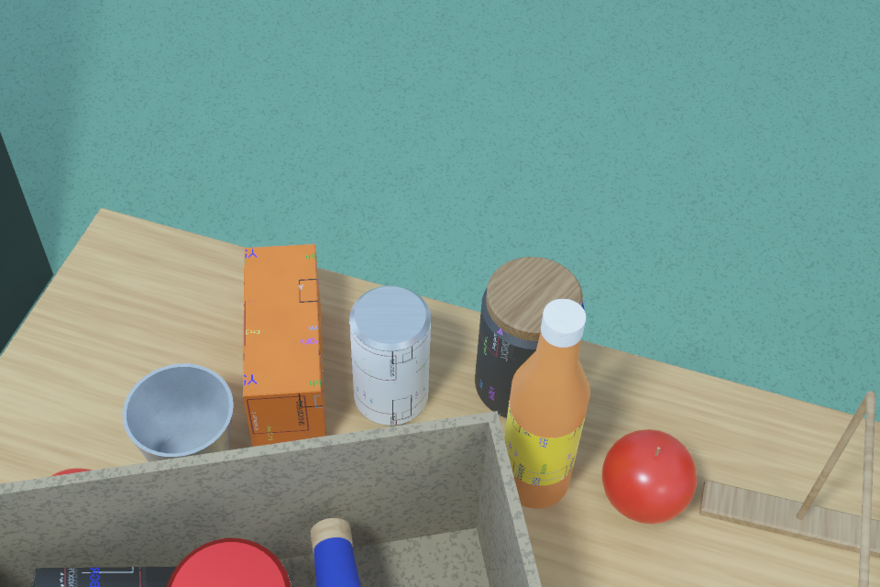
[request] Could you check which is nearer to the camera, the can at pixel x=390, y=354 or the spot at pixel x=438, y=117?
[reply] The can at pixel x=390, y=354
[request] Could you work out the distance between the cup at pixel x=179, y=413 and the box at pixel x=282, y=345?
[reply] About 114 mm
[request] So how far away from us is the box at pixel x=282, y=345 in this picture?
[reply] About 976 mm
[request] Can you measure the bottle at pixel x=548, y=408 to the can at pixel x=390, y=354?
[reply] About 143 mm
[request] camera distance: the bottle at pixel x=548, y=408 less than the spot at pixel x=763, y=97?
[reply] Yes
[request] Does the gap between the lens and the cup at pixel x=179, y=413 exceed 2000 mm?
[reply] No
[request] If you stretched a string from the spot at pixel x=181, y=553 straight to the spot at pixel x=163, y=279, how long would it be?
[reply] About 310 mm
